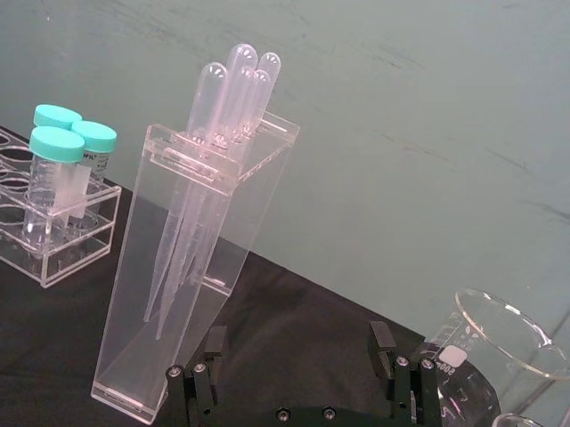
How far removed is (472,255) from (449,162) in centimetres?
21.2

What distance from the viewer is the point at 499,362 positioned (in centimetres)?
25.3

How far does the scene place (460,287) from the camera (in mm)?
774

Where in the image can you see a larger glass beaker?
(490, 357)

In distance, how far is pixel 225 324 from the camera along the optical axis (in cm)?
32.8

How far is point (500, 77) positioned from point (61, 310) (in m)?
0.723

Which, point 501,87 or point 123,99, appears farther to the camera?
point 123,99

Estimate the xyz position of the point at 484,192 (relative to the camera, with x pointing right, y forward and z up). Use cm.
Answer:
(39.3, 68.4, 4.3)

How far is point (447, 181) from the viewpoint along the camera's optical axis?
27.40 inches

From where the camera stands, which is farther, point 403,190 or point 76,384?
point 403,190

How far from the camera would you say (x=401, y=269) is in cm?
79.8

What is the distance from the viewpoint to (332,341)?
1.175 ft

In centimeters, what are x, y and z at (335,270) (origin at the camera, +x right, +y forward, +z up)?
(12.5, 85.1, -13.7)

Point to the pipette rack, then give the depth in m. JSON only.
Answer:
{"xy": [191, 268], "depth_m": 0.182}

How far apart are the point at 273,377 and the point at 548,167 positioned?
2.108 feet

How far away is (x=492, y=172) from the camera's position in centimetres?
66.5

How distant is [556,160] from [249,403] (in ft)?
2.235

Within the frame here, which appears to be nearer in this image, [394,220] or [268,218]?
[394,220]

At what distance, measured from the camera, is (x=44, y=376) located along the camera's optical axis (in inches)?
8.92
